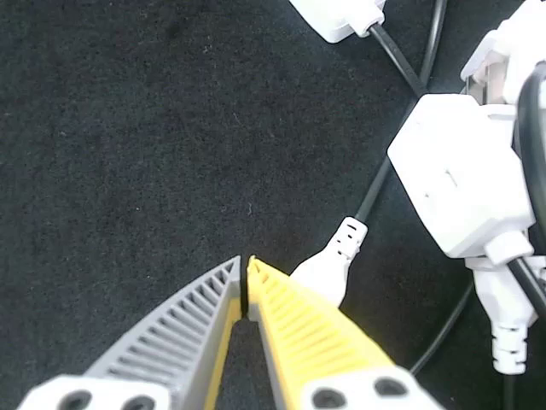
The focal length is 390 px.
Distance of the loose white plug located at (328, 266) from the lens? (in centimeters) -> Around 14 centimeters.
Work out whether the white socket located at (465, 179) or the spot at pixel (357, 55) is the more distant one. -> The spot at pixel (357, 55).
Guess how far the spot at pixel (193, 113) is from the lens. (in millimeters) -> Around 164 millimeters.
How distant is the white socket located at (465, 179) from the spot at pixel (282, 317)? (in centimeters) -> Around 6 centimeters.
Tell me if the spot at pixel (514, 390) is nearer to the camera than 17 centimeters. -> Yes.
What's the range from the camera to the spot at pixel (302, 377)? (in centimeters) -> Around 8 centimeters.
